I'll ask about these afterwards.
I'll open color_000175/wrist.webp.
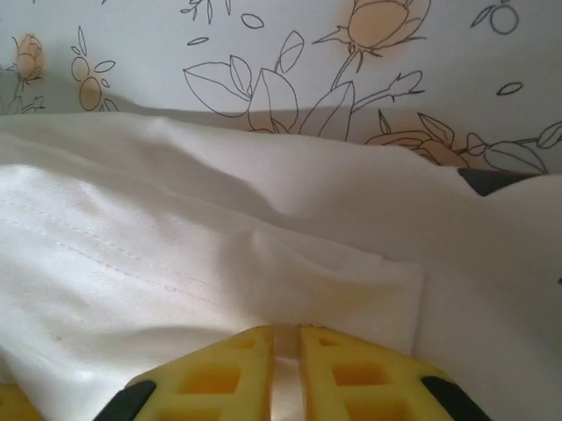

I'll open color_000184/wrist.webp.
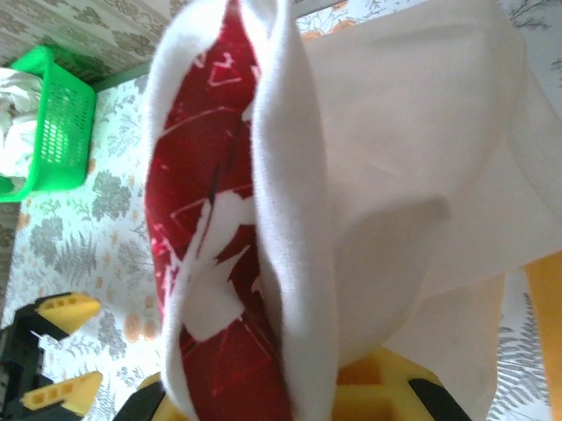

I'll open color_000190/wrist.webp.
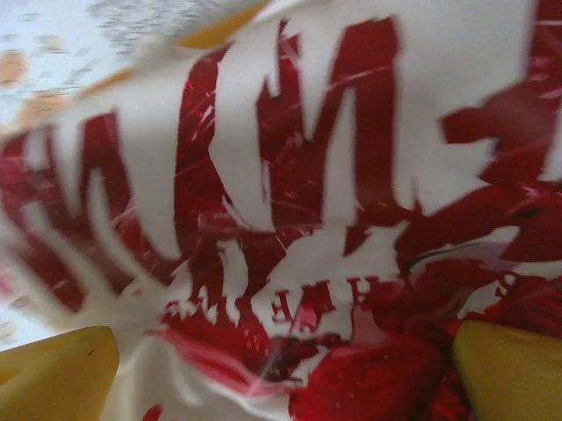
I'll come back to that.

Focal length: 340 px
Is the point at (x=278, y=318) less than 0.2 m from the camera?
Yes.
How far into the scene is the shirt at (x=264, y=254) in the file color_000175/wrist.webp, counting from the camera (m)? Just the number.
0.093
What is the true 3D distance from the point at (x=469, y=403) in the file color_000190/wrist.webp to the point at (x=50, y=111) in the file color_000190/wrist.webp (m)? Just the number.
0.230
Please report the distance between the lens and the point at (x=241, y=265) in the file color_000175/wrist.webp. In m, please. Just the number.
0.096
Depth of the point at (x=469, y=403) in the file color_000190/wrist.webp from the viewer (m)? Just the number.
0.091
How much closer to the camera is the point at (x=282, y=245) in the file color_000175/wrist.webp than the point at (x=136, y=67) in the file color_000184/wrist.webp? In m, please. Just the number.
0.501
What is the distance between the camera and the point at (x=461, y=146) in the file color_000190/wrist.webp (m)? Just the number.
0.089
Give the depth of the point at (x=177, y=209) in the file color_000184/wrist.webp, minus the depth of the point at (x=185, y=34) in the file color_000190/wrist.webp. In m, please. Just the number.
-0.117
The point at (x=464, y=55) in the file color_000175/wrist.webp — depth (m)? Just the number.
0.071
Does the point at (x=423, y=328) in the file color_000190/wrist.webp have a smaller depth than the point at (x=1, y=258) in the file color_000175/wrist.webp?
Yes.
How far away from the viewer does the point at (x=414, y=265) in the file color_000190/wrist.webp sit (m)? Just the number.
0.097
